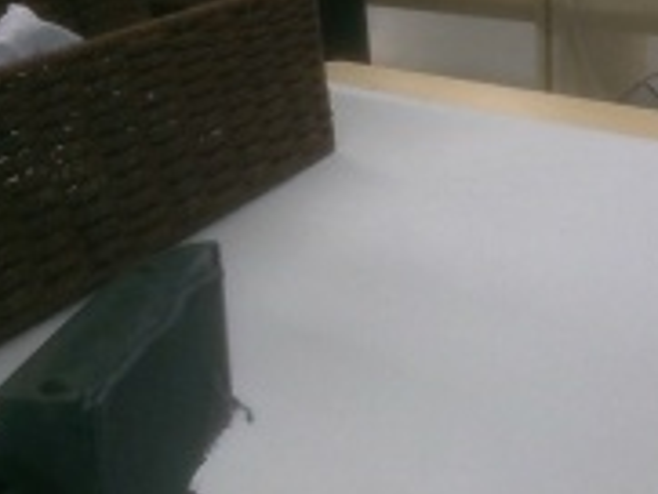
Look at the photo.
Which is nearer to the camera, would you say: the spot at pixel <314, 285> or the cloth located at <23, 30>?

the spot at pixel <314, 285>

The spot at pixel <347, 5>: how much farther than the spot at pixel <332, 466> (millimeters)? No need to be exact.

944 mm

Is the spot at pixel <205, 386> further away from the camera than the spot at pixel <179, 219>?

no

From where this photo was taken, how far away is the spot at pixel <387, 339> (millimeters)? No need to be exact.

368 mm

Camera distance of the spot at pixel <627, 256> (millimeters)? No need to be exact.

395 mm

